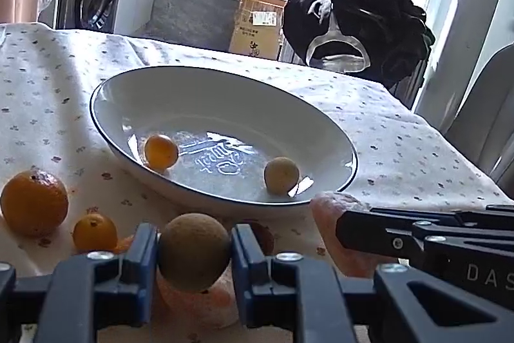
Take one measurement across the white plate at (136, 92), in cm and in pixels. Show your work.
Actual size ~ 19.3 cm
Opposite edges: (89, 109), (352, 179)
Size in pixels = sqrt((352 - 89)**2 + (179 - 109)**2) = 272 px
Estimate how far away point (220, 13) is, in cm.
285.5
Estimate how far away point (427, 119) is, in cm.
137.9
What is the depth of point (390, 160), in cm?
44.1
